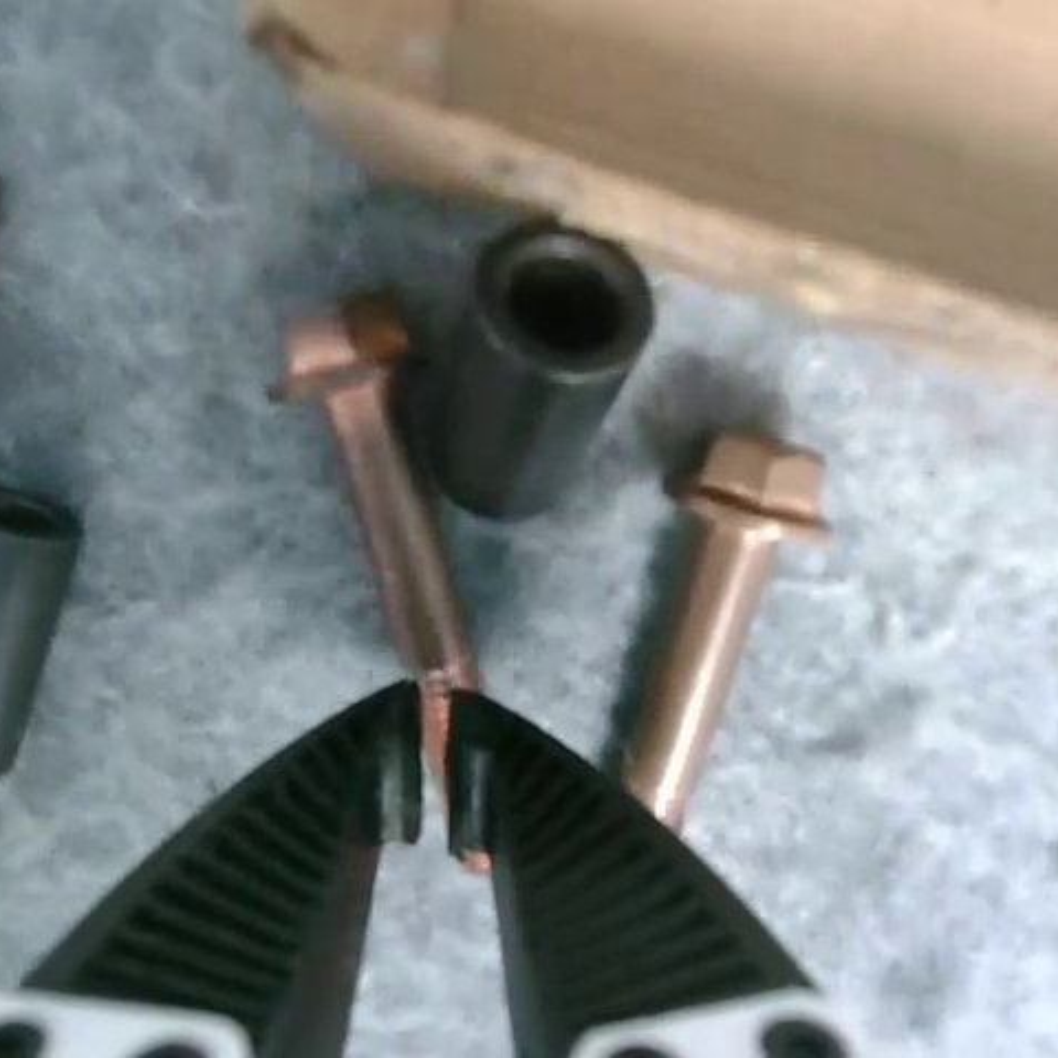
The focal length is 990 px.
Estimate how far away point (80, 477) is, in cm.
12.8
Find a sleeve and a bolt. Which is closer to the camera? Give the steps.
Sleeve: pixel (536, 364), depth ~ 9.1 cm
Bolt: pixel (393, 516), depth ~ 11.9 cm
Compare the depths: 9.1 < 11.9
Closer: sleeve
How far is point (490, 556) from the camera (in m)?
0.128
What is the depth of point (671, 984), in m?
0.081
